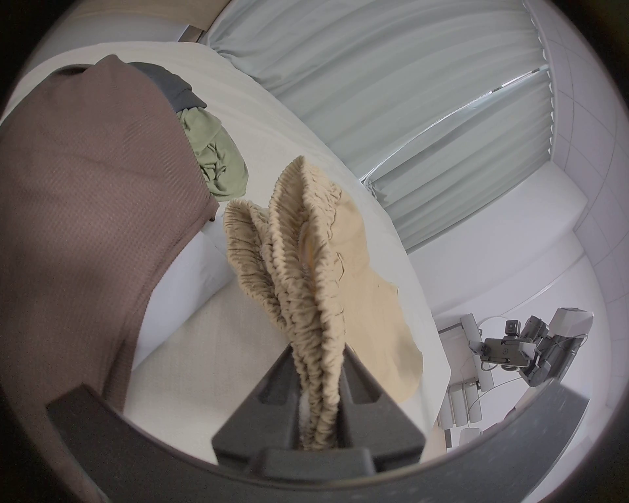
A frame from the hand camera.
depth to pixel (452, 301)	67.9 inches
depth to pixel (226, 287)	5.5 inches
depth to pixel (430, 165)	45.1 inches
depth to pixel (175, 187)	3.8 inches
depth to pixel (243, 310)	5.6 inches
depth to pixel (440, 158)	42.6 inches
